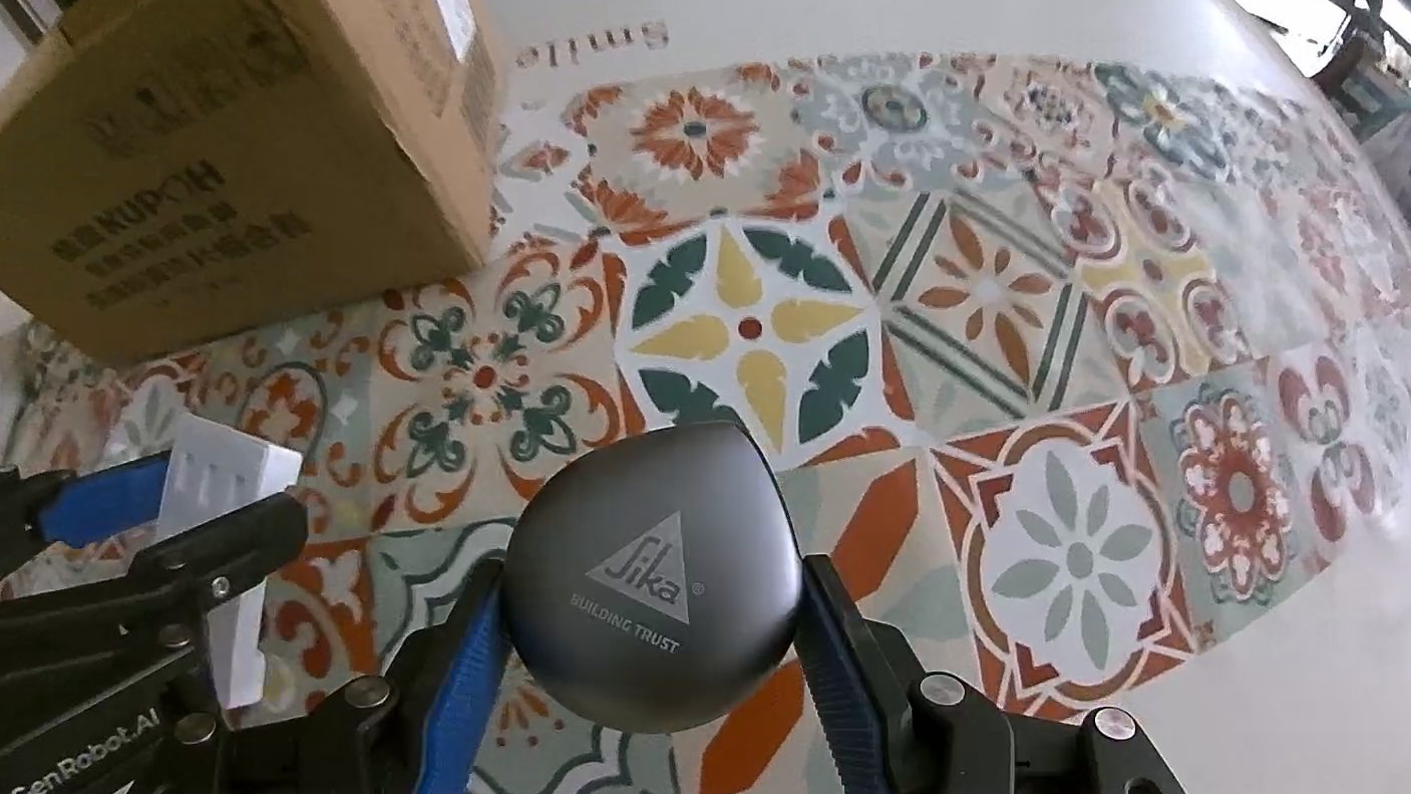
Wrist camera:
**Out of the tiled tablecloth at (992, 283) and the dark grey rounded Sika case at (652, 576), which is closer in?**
the dark grey rounded Sika case

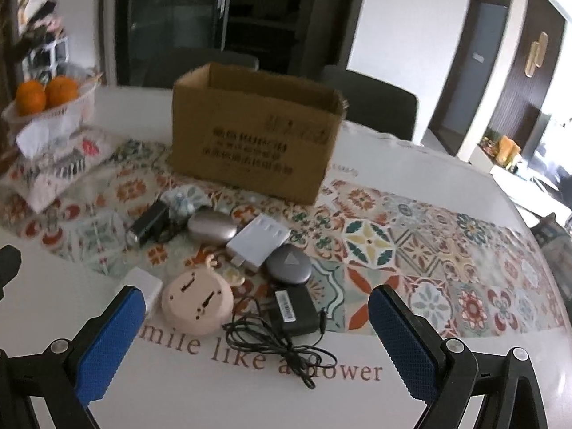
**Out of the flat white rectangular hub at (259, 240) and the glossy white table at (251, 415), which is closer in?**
the glossy white table

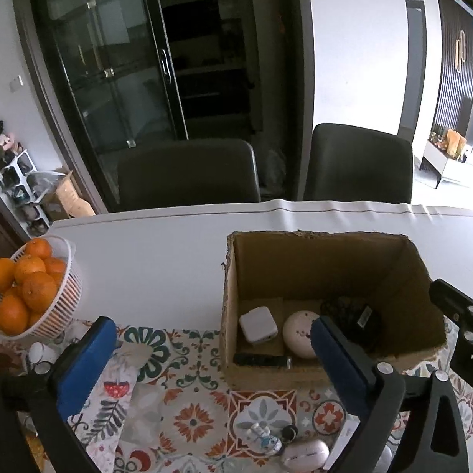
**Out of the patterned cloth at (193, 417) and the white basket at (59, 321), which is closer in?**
the patterned cloth

